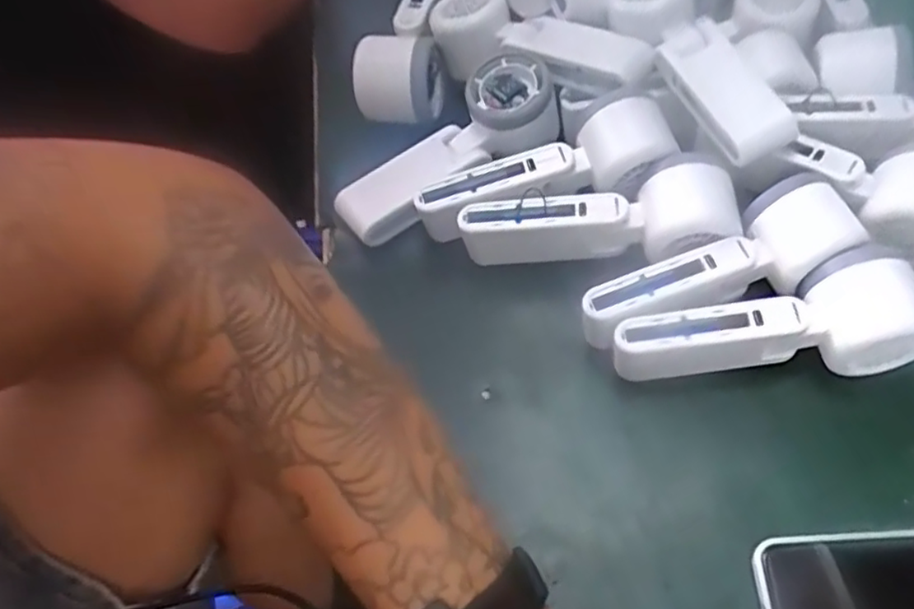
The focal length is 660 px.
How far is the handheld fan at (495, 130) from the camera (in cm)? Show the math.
Edge pixels: (336, 211), (552, 82)
Actual size ≈ 16.9 cm
Size in pixels = √((552 - 336)² + (211 - 82)²) = 252 px
Distance from the camera = focal length · actual size / size in pixels = 660 · 16.9 / 252 = 44.3 cm
